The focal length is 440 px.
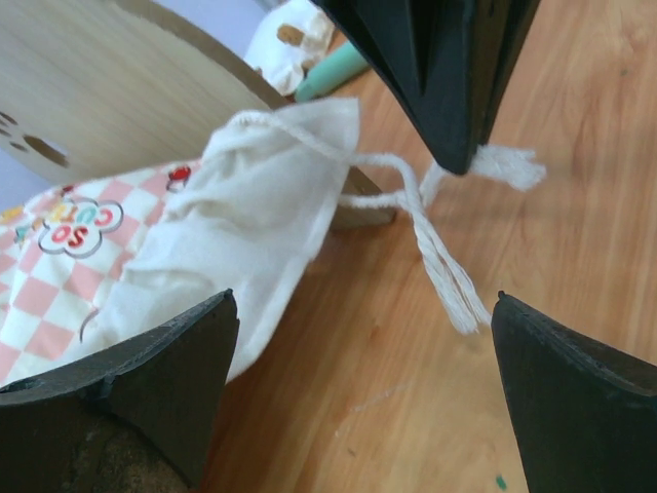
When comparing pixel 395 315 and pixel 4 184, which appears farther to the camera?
pixel 4 184

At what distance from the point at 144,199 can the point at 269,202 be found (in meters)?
0.065

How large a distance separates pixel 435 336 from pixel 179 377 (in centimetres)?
17.0

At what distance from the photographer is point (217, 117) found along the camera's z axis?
0.282m

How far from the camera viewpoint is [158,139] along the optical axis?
0.334 meters

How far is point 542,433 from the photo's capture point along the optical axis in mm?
102

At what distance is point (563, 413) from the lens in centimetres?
9.2

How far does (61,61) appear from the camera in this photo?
0.289 metres

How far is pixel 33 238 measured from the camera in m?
0.243

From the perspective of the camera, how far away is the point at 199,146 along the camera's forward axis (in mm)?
322

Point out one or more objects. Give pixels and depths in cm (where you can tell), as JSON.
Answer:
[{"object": "white ruffle", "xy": [257, 216], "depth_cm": 24.1}, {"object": "paw-print cutout", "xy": [24, 139], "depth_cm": 42.9}, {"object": "cord", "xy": [430, 241]}]

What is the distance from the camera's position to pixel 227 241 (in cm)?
22.1

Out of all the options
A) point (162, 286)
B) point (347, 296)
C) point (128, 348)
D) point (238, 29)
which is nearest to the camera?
point (128, 348)

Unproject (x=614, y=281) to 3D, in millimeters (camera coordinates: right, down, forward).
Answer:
(130, 16, 189)

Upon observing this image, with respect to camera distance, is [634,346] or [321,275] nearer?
[634,346]

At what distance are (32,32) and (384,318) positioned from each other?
26.6cm

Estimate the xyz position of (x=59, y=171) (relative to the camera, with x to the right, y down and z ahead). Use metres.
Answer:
(-0.270, -0.076, 0.471)

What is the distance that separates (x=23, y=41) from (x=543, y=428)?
34.1cm
